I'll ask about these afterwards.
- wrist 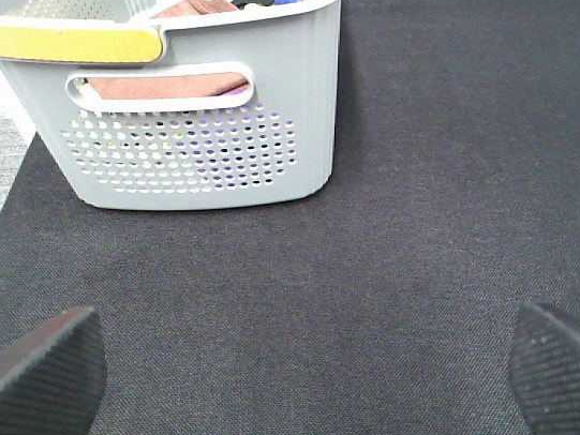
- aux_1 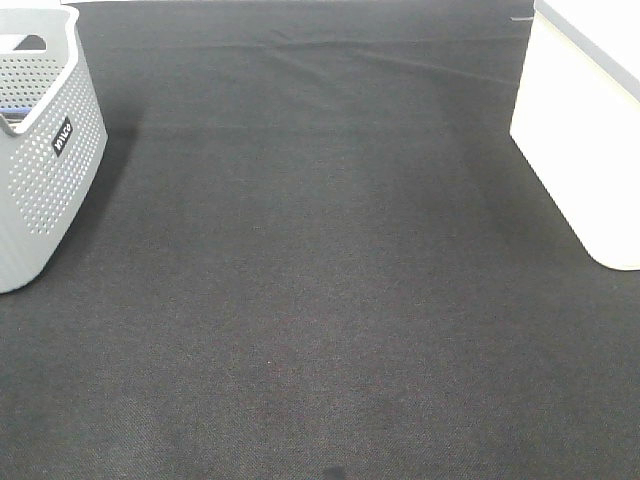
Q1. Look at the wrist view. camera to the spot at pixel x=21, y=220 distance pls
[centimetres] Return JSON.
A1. {"estimate_cm": 45.5}

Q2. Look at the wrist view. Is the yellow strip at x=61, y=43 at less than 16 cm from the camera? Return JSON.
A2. {"estimate": false}

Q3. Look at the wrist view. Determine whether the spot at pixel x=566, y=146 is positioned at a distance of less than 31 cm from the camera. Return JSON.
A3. {"estimate": false}

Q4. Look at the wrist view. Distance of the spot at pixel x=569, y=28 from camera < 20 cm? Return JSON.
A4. {"estimate": false}

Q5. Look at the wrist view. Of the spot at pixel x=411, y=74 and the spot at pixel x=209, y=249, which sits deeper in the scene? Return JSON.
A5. {"estimate": "spot at pixel x=411, y=74"}

